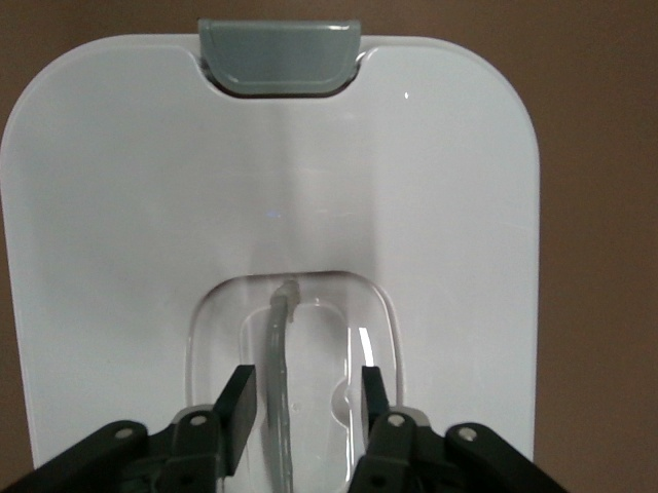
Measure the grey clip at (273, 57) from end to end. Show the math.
Physical size ≈ 6.0 cm
Edge pixels: (202, 57), (355, 58)
Apparent size = √((355 - 202)² + (58 - 57)²) = 153 px
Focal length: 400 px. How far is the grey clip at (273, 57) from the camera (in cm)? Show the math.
Depth = focal length · physical size / apparent size = 400 · 6.0 / 153 = 15.7 cm
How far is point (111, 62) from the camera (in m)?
0.15
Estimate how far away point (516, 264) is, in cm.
18.1
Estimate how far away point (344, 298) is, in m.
0.18
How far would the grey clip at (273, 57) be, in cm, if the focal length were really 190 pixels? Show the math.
Depth = focal length · physical size / apparent size = 190 · 6.0 / 153 = 7.5 cm
